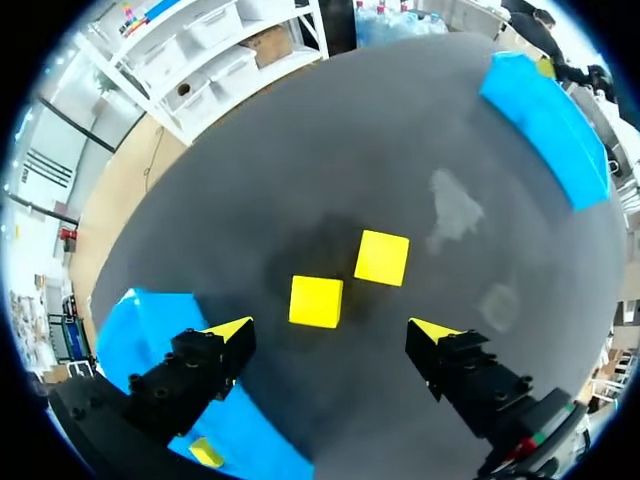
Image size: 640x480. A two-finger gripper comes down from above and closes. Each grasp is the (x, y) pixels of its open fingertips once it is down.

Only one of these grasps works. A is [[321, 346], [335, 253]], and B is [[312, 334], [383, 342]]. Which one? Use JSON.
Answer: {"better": "A", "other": "slips"}

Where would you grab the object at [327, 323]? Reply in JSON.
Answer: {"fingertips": [[285, 294], [356, 304]]}

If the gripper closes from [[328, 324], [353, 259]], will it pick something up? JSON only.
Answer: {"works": false, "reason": "finger_hits_object"}

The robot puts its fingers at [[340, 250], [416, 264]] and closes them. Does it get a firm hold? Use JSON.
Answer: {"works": true}

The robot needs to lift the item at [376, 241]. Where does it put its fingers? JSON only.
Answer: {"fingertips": [[331, 247], [423, 274]]}

